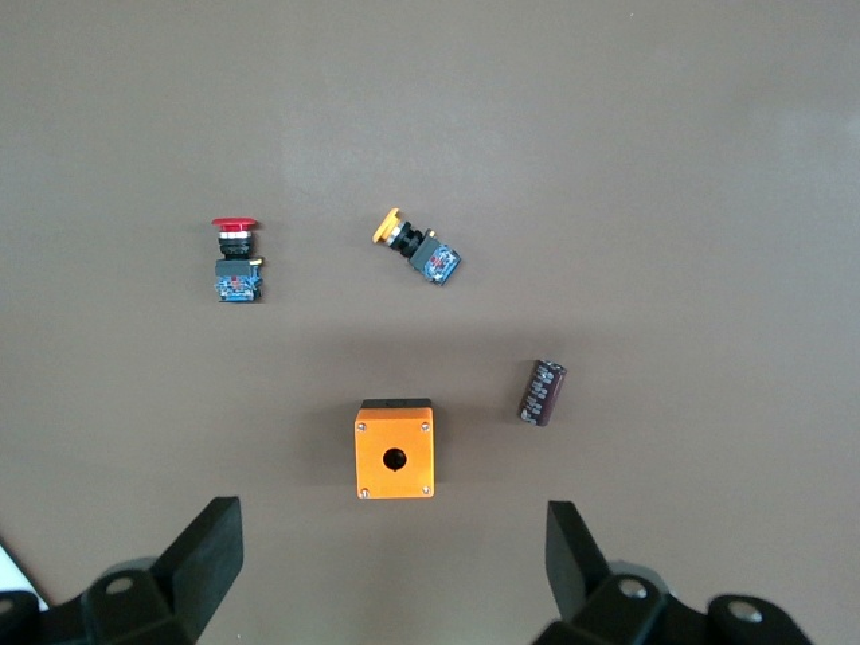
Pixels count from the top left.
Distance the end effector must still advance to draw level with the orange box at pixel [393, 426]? Only counting the approach direction, the orange box at pixel [393, 426] is forward of the fingertip plane by 0.311 m.
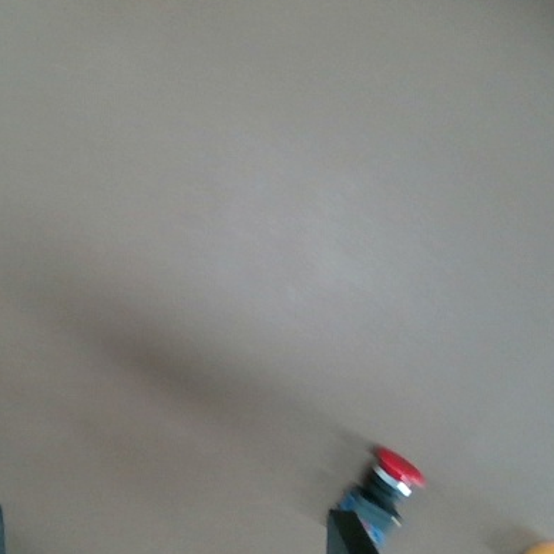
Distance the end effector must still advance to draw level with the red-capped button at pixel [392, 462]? Only counting the approach direction, the red-capped button at pixel [392, 462] is forward of the fingertip plane by 0.247 m.
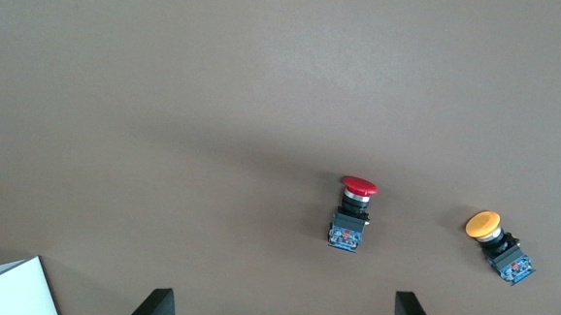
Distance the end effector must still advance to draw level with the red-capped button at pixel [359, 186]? Only counting the approach direction, the red-capped button at pixel [359, 186] is forward of the fingertip plane by 0.242 m.
